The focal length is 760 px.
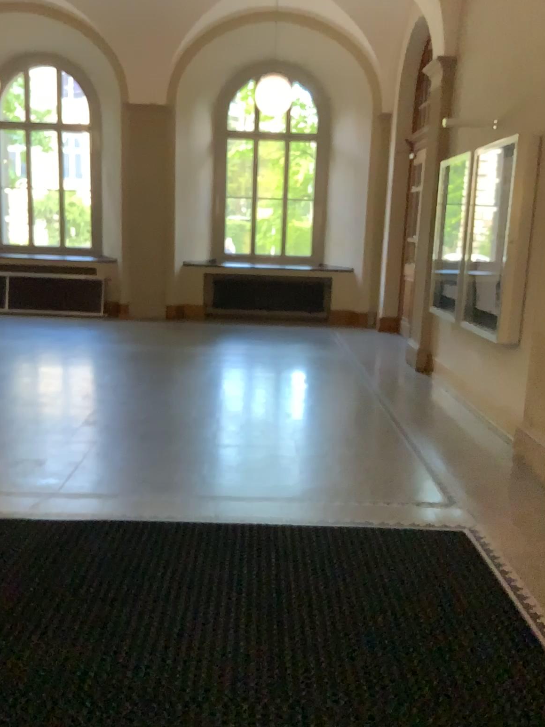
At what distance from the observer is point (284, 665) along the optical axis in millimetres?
2602

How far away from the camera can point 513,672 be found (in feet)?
8.62

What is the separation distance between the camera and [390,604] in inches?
120

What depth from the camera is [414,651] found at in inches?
107

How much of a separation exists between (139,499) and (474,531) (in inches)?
70.2

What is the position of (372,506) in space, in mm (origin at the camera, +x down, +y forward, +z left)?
(783, 4153, -548)

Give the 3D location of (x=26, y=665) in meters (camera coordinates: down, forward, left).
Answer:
(1.02, 2.54, 0.83)

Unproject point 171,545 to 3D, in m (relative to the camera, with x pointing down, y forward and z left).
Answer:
(0.86, 3.57, 0.48)

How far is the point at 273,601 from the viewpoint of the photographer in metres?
3.05

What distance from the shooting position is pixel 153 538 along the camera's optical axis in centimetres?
364

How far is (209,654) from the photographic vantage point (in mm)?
2654

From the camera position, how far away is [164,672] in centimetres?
254

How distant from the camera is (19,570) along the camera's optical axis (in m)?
3.25
